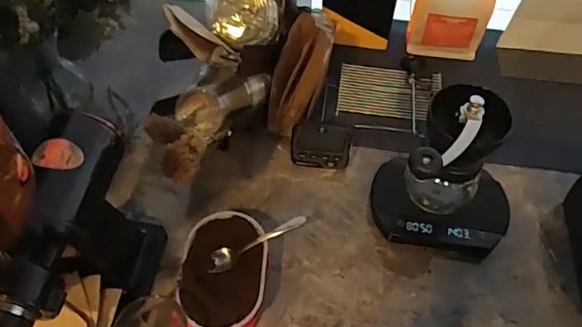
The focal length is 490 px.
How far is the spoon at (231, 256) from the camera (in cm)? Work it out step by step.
Edges: (212, 262), (306, 221)
Physical size parallel to the image plane ≈ 12.7 cm
Size in the image = sqrt((306 - 212)^2 + (262 - 221)^2) = 103 px
Depth = focal length * physical size / size in the image = 490 * 12.7 / 103 = 60.4 cm
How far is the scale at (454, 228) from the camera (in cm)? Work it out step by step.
Edges: (369, 196), (510, 217)
Physical size parallel to the image plane ≈ 19.3 cm
Size in the image = sqrt((510 - 369)^2 + (217 - 196)^2) = 143 px
Depth = focal length * physical size / size in the image = 490 * 19.3 / 143 = 66.1 cm
